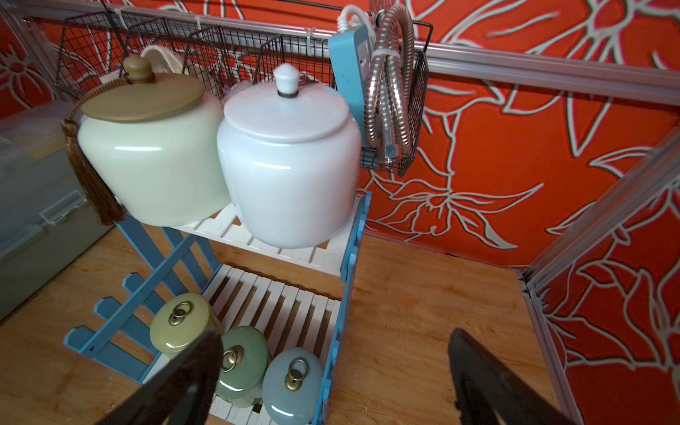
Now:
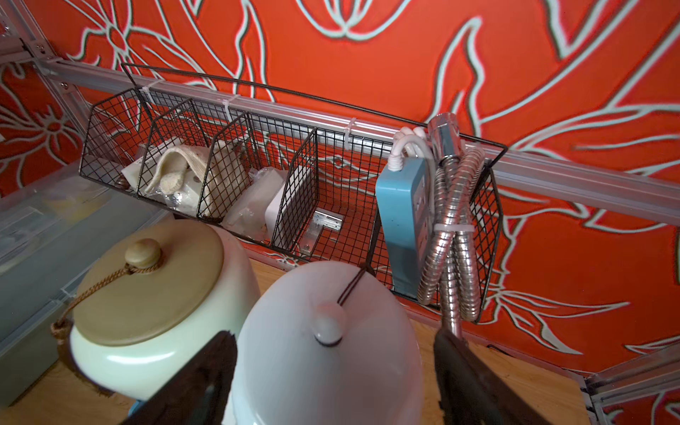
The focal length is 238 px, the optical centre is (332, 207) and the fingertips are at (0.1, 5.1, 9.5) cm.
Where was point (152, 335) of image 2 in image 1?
[151, 117]
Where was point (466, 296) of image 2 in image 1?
[397, 118]
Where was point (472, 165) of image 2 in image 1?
[398, 10]
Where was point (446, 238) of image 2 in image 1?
[379, 61]
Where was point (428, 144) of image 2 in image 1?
[369, 17]
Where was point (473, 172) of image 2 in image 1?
[399, 16]
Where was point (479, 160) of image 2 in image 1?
[404, 11]
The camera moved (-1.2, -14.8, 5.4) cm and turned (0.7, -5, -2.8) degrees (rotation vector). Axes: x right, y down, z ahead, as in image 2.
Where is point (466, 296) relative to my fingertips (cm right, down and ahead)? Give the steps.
Same point in image 1: (397, 118)
Lens distortion: small, but non-square pixels can throw off triangulation
Estimated depth ≈ 18.2 cm
Right of the camera ≈ 10.3 cm
Down from the camera ≈ 6.4 cm
Offset = (right, down, depth) - fingertips = (10.3, 6.4, 18.2) - (0.1, 5.1, 9.5) = (10.2, 1.3, 8.7) cm
Between the fingers? no
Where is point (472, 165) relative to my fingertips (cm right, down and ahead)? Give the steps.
Same point in image 1: (398, 10)
Lens distortion: small, but non-square pixels can throw off triangulation
Estimated depth ≈ 17.9 cm
Right of the camera ≈ 10.6 cm
Down from the camera ≈ -2.9 cm
Offset = (right, down, depth) - fingertips = (10.6, -2.9, 17.9) - (0.1, 5.1, 9.5) = (10.5, -8.0, 8.4) cm
Between the fingers? no
